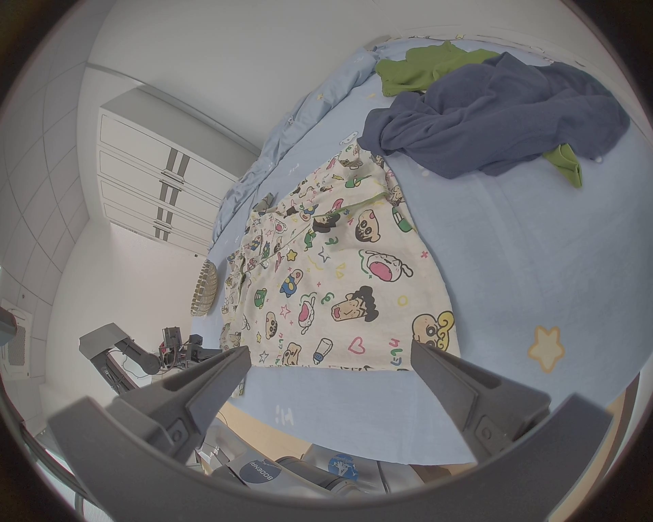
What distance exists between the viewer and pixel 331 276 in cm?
25.4

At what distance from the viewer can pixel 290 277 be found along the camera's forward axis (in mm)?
307

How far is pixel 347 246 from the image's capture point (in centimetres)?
25.0

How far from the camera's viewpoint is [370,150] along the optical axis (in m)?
0.25

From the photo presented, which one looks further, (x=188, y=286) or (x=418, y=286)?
(x=188, y=286)

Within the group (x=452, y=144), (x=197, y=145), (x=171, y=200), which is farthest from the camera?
(x=171, y=200)

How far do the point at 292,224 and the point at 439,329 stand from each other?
0.34 metres

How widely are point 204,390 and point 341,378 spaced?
0.581 feet

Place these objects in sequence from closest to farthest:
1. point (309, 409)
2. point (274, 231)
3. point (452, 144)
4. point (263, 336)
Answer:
1. point (452, 144)
2. point (309, 409)
3. point (263, 336)
4. point (274, 231)

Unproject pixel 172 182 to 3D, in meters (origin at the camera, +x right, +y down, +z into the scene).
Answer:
(-1.405, -0.718, 1.208)

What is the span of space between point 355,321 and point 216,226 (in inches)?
50.65

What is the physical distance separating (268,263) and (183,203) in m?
1.78

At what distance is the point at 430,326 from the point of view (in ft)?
0.46

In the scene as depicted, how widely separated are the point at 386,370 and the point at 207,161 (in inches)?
66.72

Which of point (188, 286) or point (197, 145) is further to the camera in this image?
point (188, 286)

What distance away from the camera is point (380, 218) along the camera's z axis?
22.0 centimetres

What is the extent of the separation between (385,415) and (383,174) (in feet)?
0.99

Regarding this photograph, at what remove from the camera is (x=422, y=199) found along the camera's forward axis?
19.4cm

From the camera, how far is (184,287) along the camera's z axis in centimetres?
225.5

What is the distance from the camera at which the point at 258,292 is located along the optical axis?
382 mm

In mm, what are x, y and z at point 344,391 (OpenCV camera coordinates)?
(22, 152, 177)

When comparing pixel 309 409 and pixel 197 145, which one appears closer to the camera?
pixel 309 409

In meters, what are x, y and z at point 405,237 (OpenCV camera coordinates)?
(0.092, -0.027, 0.192)
